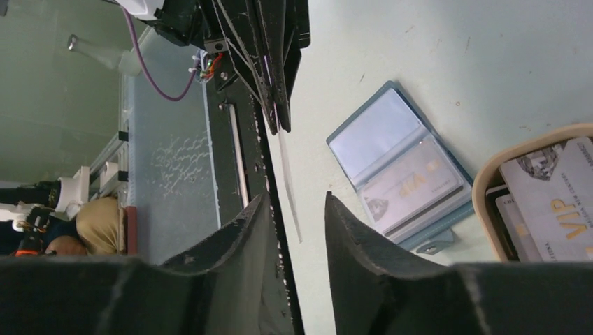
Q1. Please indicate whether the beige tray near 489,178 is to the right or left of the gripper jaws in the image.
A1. Right.

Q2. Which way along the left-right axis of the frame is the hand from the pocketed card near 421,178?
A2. Left.

